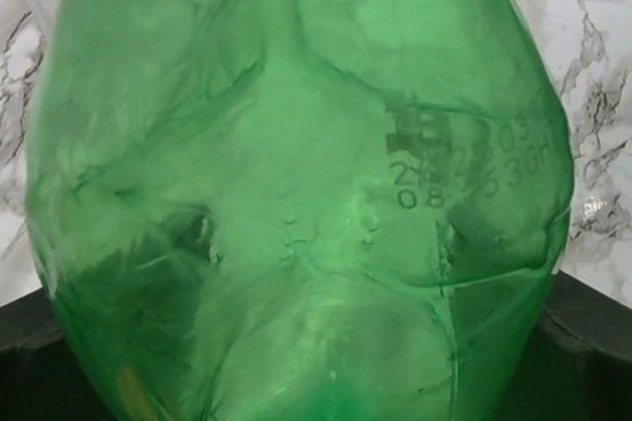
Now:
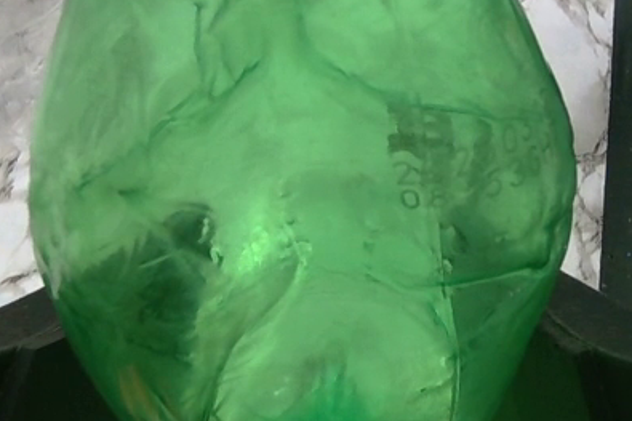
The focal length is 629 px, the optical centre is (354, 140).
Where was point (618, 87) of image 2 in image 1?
out of view
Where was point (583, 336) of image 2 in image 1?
on the gripper
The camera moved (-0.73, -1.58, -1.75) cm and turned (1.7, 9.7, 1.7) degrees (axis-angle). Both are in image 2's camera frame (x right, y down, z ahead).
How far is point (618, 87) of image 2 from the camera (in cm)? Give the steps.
Match in image 1: out of view, so can't triangulate
Depth by eye ≈ 38.6 cm
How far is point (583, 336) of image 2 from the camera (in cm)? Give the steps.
Match in image 1: it moves with the camera, so can't triangulate
Depth by eye ≈ 7.4 cm
